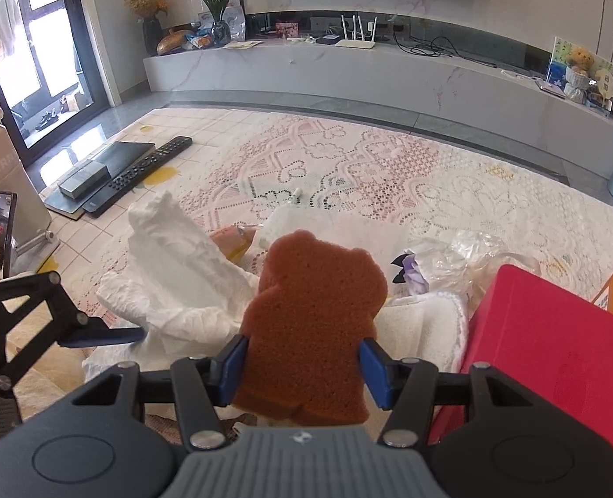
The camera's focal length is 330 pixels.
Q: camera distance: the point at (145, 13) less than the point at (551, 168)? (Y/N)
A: N
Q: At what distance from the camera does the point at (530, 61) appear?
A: 1175mm
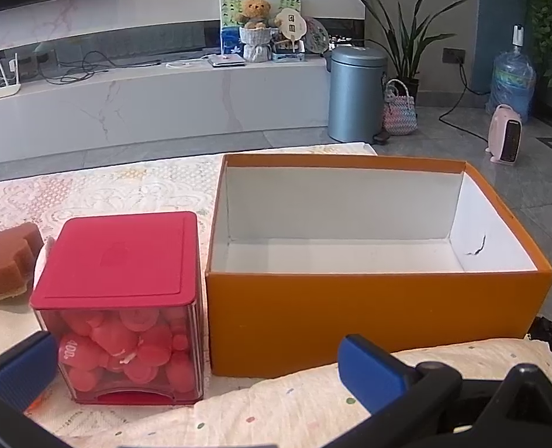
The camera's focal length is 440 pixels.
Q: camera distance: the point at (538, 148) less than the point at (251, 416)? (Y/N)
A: N
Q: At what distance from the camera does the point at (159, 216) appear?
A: 349mm
